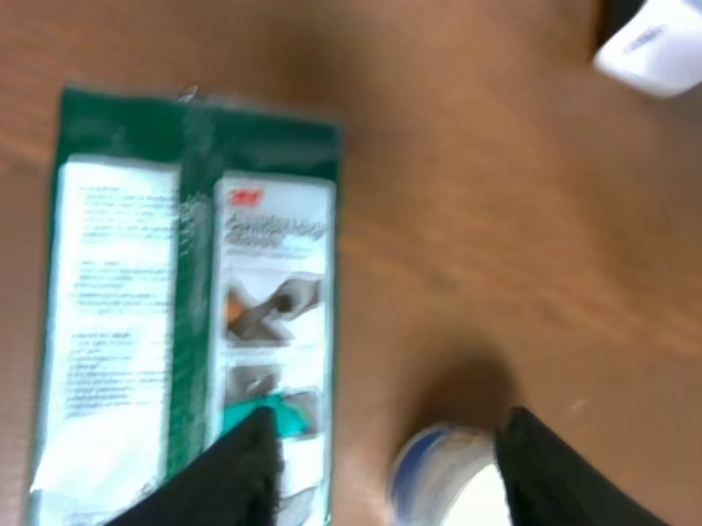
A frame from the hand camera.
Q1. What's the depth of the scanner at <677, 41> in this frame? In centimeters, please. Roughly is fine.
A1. Approx. 31 cm.

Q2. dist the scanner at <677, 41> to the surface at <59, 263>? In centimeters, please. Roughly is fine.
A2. Approx. 40 cm.

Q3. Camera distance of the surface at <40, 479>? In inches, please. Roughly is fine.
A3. Approx. 9 in.

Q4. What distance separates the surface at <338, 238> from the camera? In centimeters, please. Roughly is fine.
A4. Approx. 28 cm.

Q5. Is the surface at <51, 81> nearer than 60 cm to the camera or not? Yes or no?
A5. Yes.

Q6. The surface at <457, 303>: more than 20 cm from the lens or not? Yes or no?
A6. Yes.

